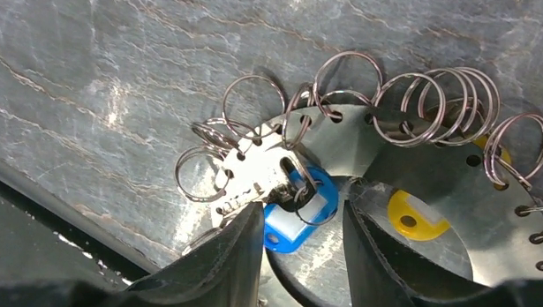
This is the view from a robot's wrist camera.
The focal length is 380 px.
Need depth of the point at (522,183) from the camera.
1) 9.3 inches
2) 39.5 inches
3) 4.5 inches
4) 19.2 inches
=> 3
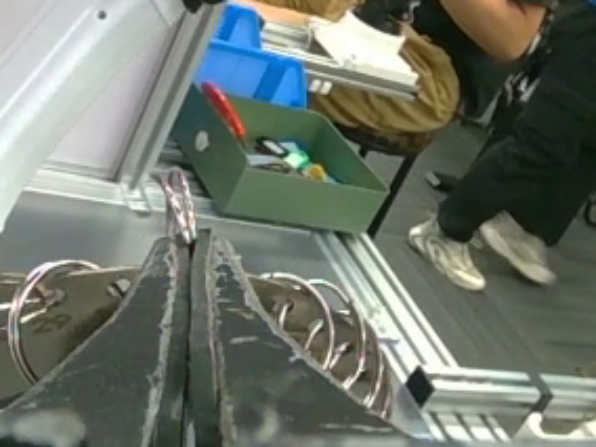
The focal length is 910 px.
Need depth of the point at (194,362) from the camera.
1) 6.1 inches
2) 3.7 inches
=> 2
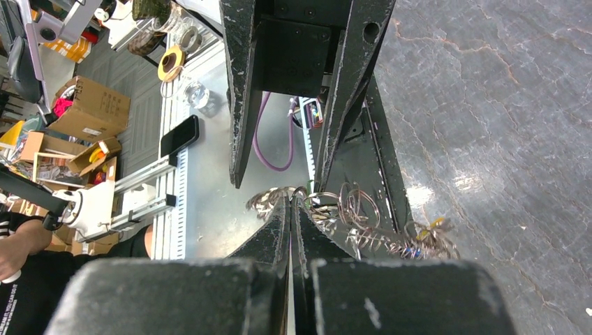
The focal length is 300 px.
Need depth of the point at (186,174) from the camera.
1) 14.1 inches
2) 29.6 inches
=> 2
